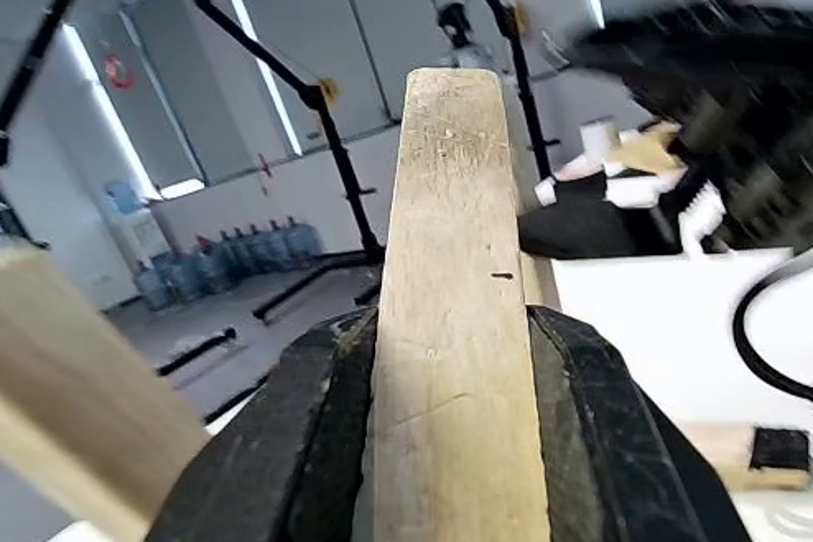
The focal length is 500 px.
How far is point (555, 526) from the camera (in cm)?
7.0
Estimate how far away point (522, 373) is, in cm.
8.8
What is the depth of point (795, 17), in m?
0.153
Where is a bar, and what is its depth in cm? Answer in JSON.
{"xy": [456, 226], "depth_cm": 11.1}
